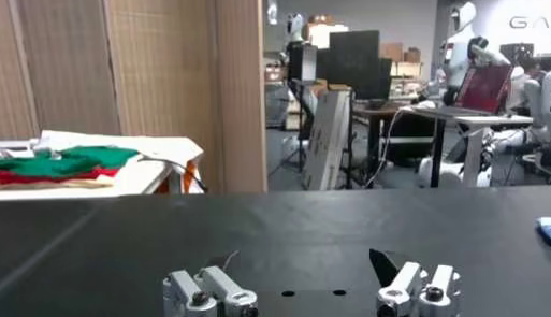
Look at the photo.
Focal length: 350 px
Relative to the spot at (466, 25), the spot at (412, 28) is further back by 3.55 m.
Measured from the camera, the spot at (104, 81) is 1.64 m away.
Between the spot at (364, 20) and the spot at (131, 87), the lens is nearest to the spot at (131, 87).
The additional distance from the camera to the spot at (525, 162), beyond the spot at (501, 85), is 1.33 m.
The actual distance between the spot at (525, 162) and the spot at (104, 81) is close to 3.30 m.
